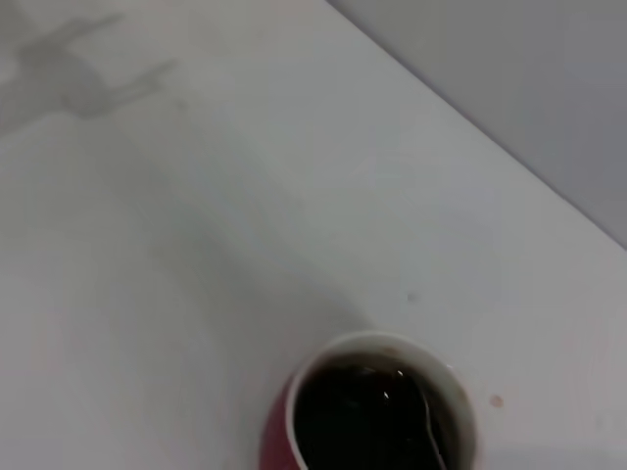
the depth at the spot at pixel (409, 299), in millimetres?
361 mm.
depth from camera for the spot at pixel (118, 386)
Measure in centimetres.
The spot at pixel (118, 386) sits about 30.8 cm away.
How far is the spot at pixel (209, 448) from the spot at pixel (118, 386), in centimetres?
approx 5.8 cm
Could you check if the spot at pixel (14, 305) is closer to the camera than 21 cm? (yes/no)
no
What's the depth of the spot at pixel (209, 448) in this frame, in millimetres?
298 mm, roughly.
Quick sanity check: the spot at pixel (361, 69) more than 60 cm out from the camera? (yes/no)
no
